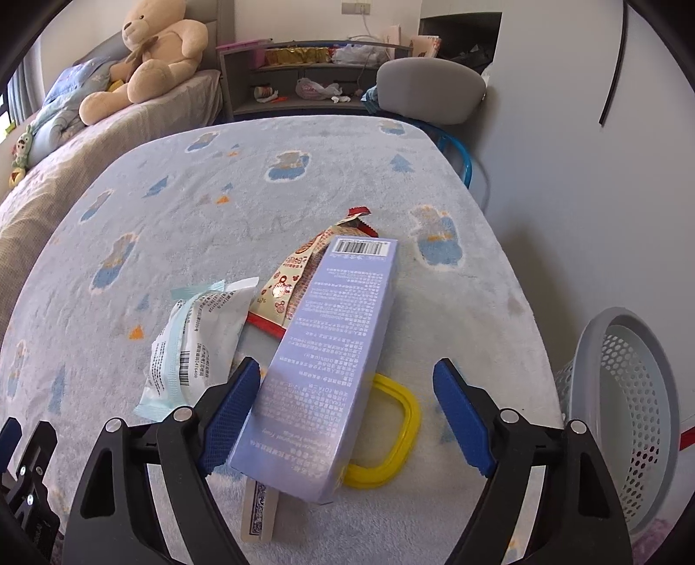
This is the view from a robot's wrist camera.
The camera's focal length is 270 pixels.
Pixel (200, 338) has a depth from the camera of 5.2 inches.
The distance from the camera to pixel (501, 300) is 7.9 inches.
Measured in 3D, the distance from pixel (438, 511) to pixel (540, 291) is 23.7 inches.
